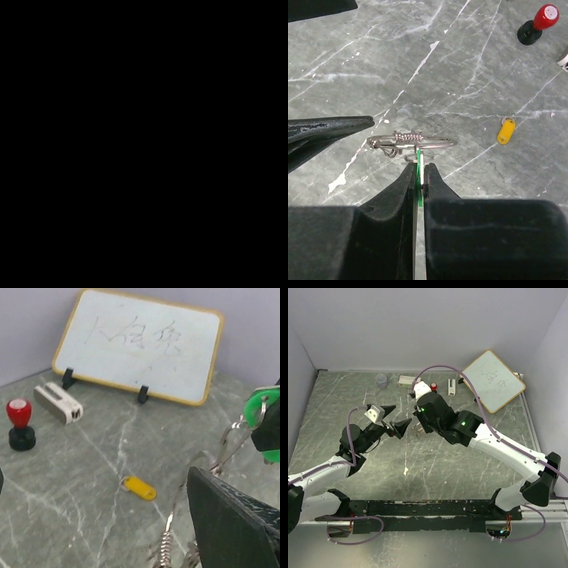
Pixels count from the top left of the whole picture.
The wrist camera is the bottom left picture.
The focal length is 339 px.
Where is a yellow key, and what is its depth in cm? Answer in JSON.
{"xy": [140, 487], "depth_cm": 46.6}
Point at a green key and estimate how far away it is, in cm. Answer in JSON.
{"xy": [255, 408], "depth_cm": 15.5}
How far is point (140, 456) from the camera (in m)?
0.52
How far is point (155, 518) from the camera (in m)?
0.43
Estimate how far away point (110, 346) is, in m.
0.66
